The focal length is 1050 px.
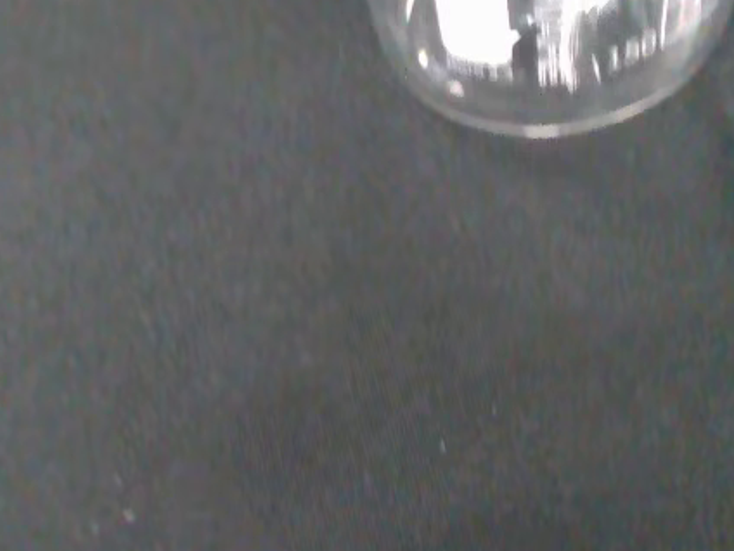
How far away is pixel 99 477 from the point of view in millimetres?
172

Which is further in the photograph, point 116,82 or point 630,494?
point 116,82

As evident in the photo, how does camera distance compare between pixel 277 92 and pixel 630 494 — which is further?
pixel 277 92

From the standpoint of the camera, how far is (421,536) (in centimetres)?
16.0

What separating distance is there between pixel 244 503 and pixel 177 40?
100 mm

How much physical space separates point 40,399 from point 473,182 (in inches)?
3.32

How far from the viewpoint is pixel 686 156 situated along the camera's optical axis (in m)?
0.186

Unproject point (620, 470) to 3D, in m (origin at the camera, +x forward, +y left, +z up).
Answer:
(0.161, -0.038, -0.029)

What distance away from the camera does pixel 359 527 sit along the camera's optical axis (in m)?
0.162

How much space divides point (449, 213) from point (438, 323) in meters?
0.022

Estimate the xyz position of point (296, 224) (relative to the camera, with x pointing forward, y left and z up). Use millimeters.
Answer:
(190, 13, 9)

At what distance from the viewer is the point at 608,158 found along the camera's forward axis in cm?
18.8

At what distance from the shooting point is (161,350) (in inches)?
7.16

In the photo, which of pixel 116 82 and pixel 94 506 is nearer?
pixel 94 506

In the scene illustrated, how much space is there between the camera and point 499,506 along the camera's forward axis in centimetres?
16.0

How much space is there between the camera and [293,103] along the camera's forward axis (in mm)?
204

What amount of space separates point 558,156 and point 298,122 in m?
0.049

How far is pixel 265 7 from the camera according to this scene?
0.217 m

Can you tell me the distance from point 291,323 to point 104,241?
4.1 cm

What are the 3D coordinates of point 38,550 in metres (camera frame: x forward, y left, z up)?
(0.168, 0.052, -0.044)

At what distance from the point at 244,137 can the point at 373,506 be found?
0.253 feet
